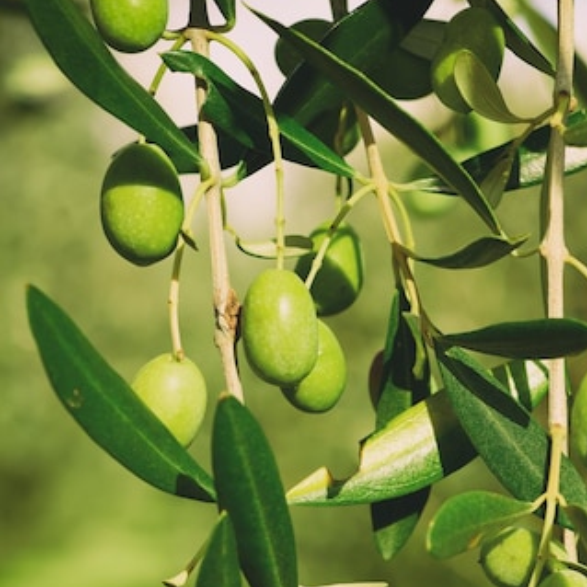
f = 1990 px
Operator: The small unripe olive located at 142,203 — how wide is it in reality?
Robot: 1.5 centimetres.
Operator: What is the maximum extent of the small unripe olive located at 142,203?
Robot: 2.2 centimetres.
